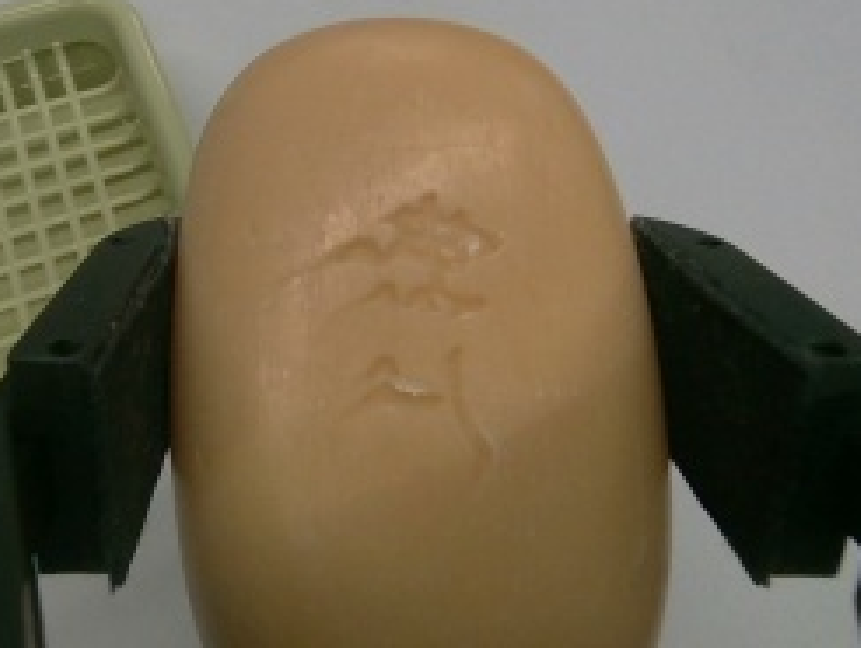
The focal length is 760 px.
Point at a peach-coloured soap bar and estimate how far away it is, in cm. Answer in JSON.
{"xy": [421, 436], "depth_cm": 7.3}
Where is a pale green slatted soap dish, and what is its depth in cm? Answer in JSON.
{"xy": [12, 145], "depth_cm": 21.1}
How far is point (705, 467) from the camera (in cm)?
8.0
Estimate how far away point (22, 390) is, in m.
0.067
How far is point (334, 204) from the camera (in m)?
0.082
